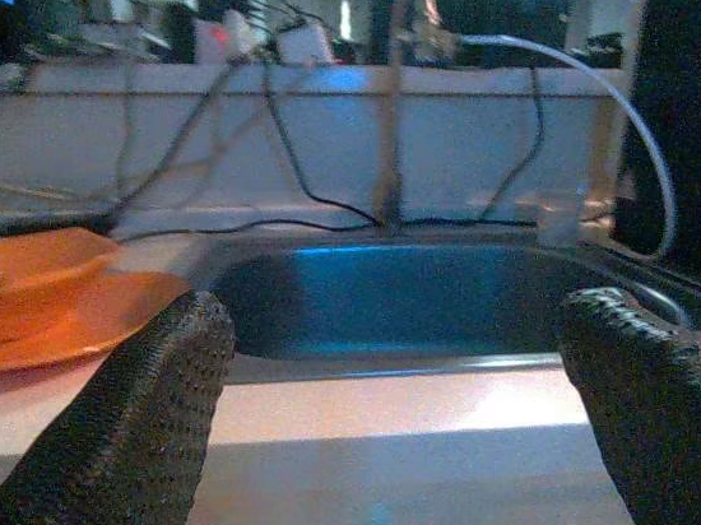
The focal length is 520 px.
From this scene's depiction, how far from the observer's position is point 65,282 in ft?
1.278

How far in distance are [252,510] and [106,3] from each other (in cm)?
85.0

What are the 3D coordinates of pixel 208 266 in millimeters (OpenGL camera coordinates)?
(-169, -5, -616)

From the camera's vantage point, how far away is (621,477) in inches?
3.14

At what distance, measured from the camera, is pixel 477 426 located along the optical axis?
299 millimetres

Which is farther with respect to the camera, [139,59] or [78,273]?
[139,59]

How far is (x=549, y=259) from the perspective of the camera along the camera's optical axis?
2.233 feet

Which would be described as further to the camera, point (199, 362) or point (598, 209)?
point (598, 209)

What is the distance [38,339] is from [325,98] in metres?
0.484

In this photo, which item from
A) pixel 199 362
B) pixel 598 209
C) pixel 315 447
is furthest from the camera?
pixel 598 209

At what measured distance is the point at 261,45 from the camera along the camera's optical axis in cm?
71.7

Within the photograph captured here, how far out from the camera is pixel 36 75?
68.8 cm

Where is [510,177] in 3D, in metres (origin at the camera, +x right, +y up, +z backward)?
(0.245, 0.130, -0.794)

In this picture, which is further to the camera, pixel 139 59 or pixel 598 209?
pixel 598 209

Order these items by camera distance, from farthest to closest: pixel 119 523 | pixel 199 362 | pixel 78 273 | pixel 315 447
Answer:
1. pixel 78 273
2. pixel 315 447
3. pixel 199 362
4. pixel 119 523

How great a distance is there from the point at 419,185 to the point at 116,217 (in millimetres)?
444

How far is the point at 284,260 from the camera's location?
683mm

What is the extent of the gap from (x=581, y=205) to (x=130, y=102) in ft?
2.049

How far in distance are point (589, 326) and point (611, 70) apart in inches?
31.06

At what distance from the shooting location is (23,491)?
0.055 metres

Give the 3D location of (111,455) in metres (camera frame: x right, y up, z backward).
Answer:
(-0.028, -0.023, -0.060)

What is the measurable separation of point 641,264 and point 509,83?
31.3 centimetres

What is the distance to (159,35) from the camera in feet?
2.523
